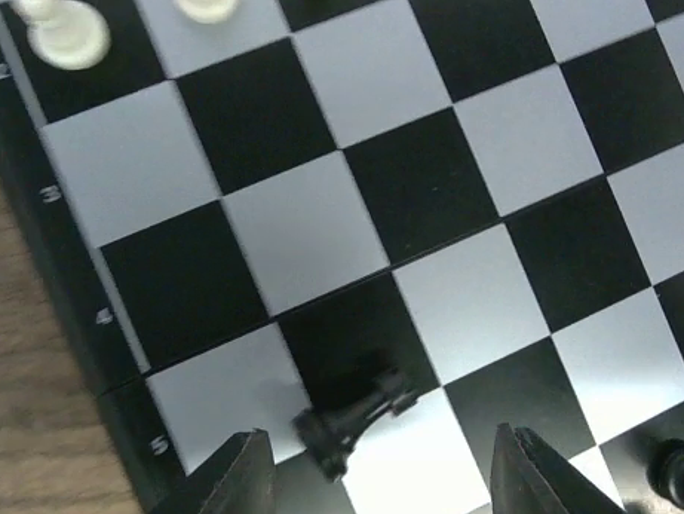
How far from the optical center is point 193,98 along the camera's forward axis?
14.4cm

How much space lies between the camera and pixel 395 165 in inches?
5.77

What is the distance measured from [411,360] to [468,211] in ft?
0.132

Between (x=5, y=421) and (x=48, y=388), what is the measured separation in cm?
1.3

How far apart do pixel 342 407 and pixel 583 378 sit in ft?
0.209

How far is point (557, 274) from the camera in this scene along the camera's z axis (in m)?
0.148

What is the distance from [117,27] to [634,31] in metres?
0.135

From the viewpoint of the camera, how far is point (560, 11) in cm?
15.1

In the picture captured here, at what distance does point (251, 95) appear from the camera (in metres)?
0.145

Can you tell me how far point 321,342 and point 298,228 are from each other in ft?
0.094

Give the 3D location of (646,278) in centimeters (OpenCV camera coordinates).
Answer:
(8.1, 0.6, 15.0)

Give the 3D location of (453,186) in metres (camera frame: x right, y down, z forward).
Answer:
(0.029, -0.018, 0.147)

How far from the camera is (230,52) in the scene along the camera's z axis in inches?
5.72

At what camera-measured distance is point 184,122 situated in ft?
0.473

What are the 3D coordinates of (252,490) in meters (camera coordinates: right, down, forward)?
(-0.012, 0.032, 0.081)

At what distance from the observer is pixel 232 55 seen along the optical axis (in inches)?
5.72

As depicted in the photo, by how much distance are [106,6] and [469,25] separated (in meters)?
0.091

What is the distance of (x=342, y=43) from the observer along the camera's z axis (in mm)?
147
